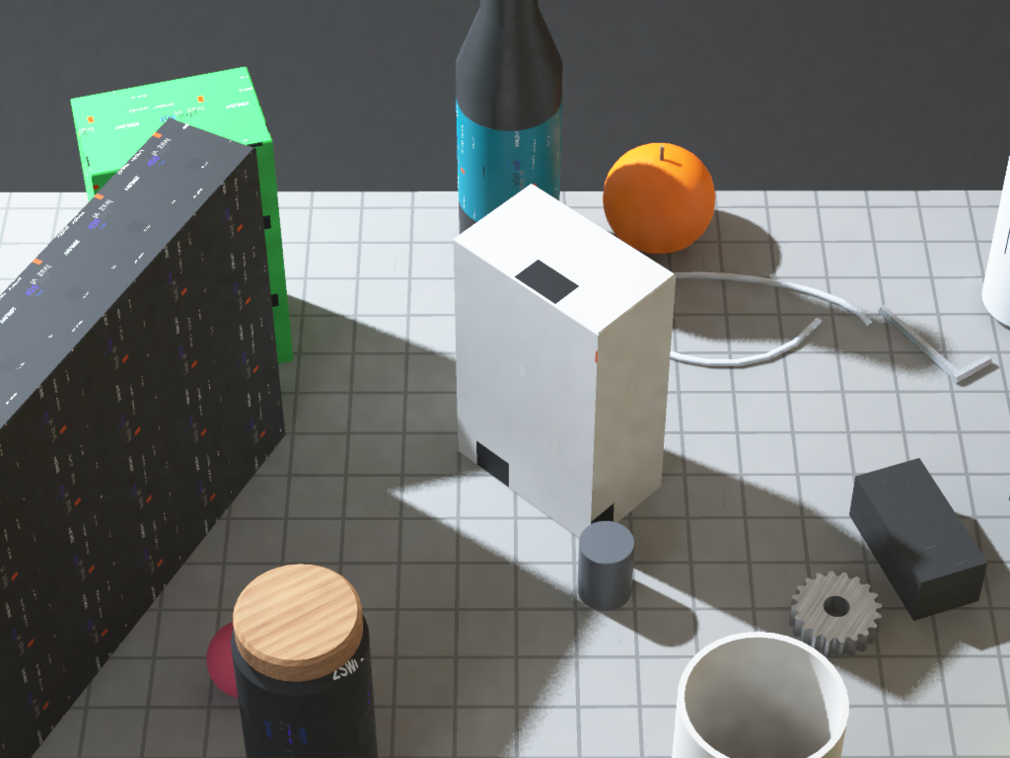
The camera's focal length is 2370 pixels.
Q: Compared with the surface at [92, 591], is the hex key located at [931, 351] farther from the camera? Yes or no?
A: Yes
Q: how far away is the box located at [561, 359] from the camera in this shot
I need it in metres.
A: 1.19 m
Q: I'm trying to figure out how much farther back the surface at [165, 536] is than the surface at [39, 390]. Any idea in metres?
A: 0.17 m
